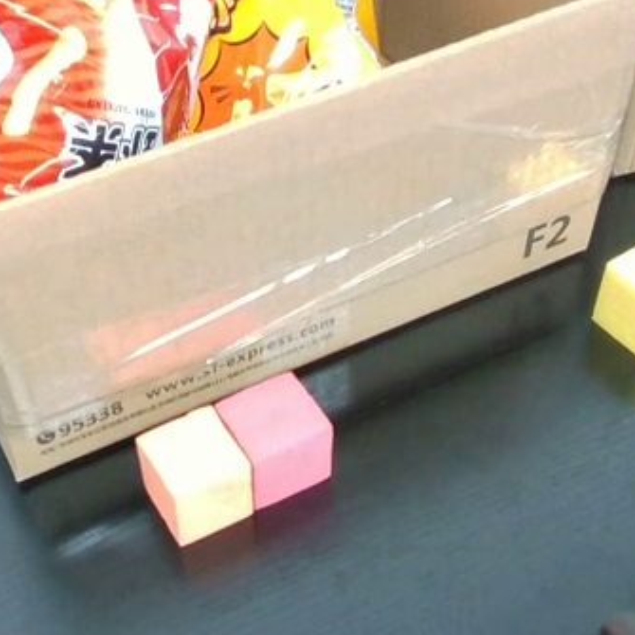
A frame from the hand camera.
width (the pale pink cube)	38 mm
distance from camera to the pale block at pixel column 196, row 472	463 mm
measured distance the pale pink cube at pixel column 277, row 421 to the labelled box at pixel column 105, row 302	91 mm
